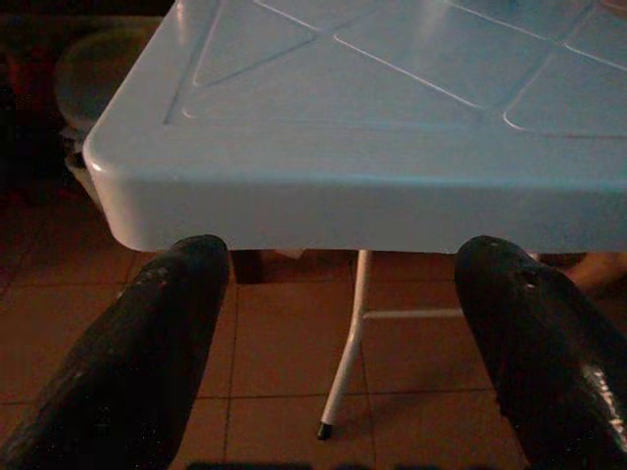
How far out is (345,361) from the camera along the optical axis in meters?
0.773

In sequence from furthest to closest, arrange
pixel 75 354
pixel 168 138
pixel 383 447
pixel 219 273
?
pixel 383 447 → pixel 168 138 → pixel 219 273 → pixel 75 354

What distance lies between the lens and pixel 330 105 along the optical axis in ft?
0.603

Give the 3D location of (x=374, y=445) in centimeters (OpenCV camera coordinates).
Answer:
(11.2, 40.7, 76.5)

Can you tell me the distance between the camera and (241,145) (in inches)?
6.30

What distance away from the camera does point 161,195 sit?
0.510 ft

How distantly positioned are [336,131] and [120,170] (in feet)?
0.285

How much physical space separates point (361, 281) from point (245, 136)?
0.552 meters

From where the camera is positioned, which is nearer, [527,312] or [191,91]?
[527,312]

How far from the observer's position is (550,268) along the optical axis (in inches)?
2.89

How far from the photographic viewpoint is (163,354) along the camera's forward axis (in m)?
0.065

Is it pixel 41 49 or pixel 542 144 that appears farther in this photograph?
pixel 41 49

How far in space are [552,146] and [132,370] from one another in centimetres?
18.0

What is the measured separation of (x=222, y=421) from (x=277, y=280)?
331 millimetres

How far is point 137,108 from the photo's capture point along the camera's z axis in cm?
17.5

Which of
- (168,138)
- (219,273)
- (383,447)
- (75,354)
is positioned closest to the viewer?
(75,354)

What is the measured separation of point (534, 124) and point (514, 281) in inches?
5.45

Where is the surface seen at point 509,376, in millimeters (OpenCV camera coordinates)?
(36, 27, 75)

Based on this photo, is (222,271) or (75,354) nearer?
(75,354)

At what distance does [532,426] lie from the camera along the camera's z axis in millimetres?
69

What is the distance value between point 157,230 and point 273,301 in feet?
2.571

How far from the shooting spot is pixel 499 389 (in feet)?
0.263

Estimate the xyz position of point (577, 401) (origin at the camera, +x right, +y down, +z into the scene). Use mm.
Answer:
(38, 25, 58)
